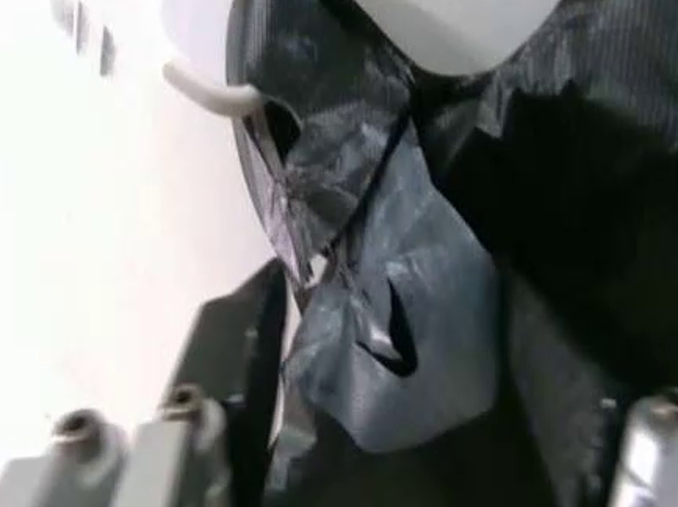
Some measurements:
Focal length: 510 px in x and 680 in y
The spot at pixel 165,238 is how far from the camera (centimeters)? Reply in plain English.
24.2 centimetres.

Has the spot at pixel 326,385 got more than 10 centimetres of space between it and the camera?
yes

Quick one: depth of the spot at pixel 292,205 (centimeters)? Reply in plain English.
Around 13.5 centimetres.

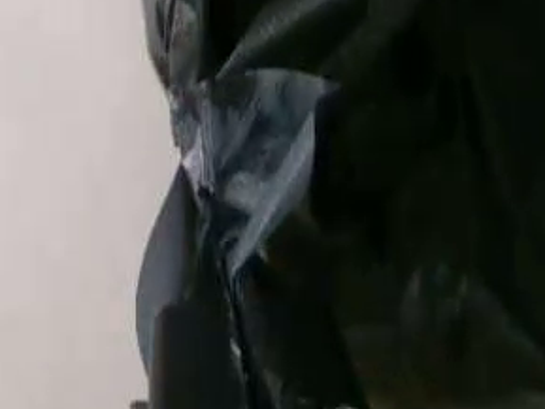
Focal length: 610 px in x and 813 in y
The bag located at 472,123 is how far from the camera (centimeters)? Reply in plain English.
30.2 centimetres.

Has the spot at pixel 131,219 got more than 120 centimetres of space between it and the camera?
no

Quick one: depth of the spot at pixel 510,174 (centimeters)? Reply in plain English.
Around 30.9 centimetres.

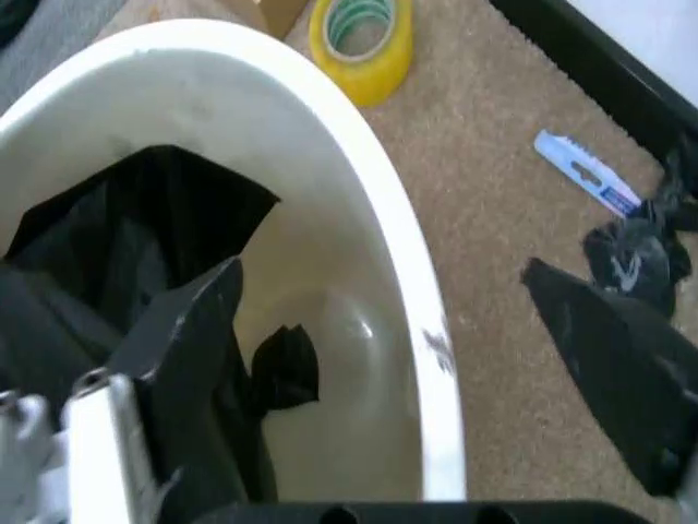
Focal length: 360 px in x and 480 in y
The spot at pixel 436,48 is how far from the camera (centimeters)? Reply in plain English.
41.8 centimetres.

Has the spot at pixel 476,344 got more than 20 centimetres of space between it and the camera?
yes

Quick one: depth of the spot at pixel 61,229 (centimeters)? Reply in plain English.
Around 18.8 centimetres.

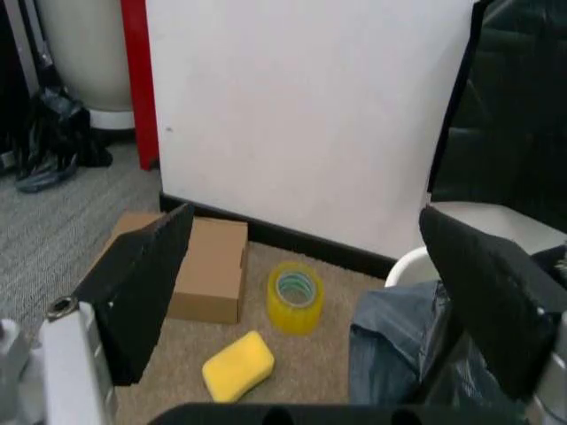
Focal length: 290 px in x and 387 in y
The bag located at 395,341 is how far from the camera (centimeters)? Reply in plain English.
22.6 centimetres.

Has the spot at pixel 223,240 got more than 50 centimetres of space between it and the camera?
yes

Quick one: depth of the spot at pixel 536,197 (centimeters)? Reply in plain English.
Around 53.3 centimetres.

